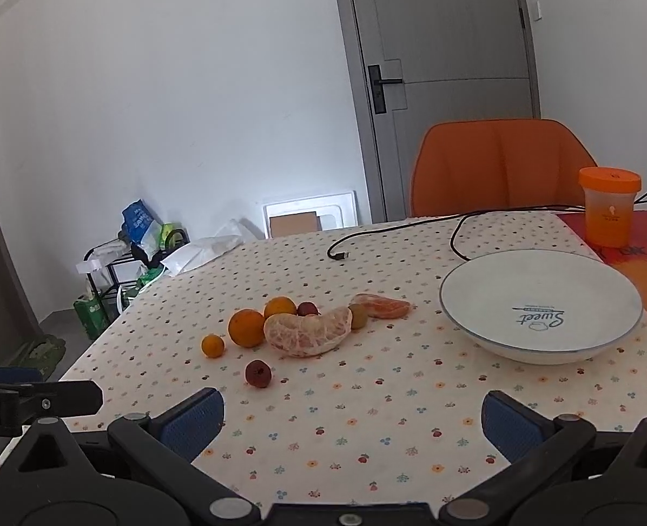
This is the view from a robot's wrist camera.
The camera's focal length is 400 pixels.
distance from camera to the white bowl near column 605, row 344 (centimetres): 25.2
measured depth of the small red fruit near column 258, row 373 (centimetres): 35.7
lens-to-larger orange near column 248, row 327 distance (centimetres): 41.7
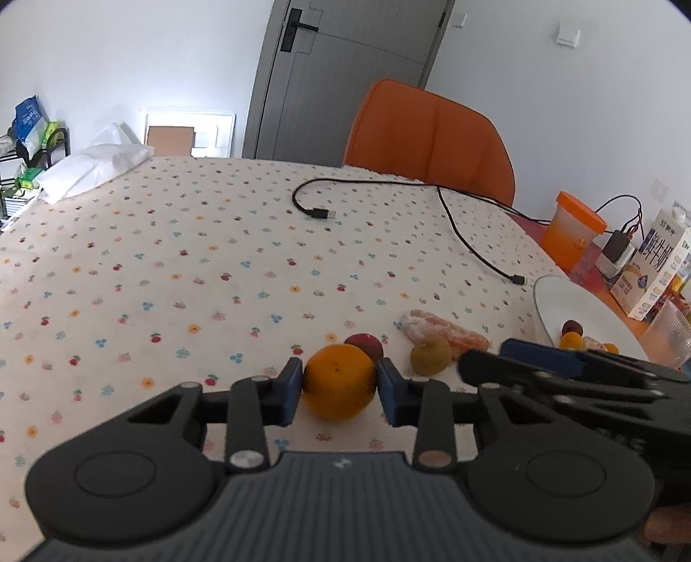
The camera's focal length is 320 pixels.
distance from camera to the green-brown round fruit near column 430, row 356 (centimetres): 19.7
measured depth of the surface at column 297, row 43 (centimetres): 118.4
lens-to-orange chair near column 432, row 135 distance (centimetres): 69.7
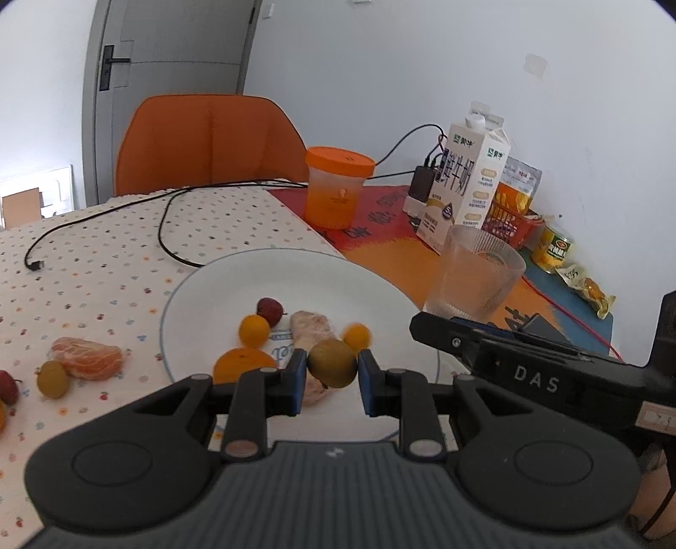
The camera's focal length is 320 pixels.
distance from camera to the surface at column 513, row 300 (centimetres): 41.0
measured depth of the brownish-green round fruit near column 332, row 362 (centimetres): 13.8
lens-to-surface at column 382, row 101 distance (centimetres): 85.9
